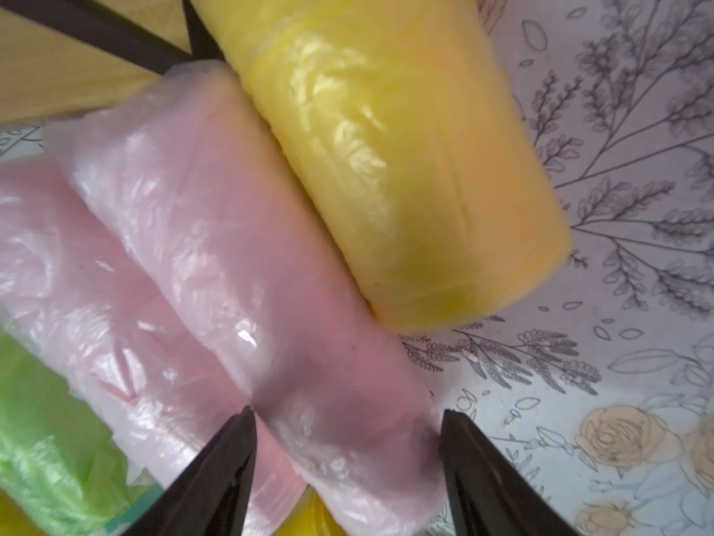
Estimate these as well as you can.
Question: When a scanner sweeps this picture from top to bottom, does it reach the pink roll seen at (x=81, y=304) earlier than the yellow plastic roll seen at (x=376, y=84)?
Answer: no

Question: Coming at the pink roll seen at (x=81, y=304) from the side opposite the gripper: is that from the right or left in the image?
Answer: left

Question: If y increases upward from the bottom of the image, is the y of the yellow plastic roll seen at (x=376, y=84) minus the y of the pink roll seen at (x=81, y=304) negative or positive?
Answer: positive

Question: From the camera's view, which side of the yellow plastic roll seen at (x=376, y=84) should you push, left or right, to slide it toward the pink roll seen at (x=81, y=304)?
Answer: right

